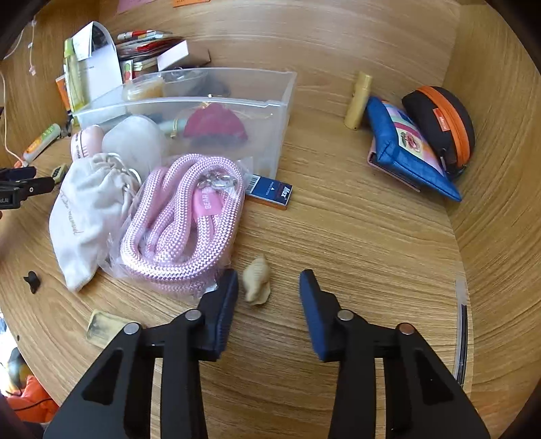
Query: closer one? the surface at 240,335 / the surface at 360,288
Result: Of the surface at 240,335 and the surface at 360,288, the one in front from the camera's view is the surface at 240,335.
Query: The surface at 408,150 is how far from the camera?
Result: The camera sees the surface at 408,150 at a depth of 17.1cm.
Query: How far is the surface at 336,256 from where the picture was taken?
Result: The camera sees the surface at 336,256 at a depth of 14.7cm.
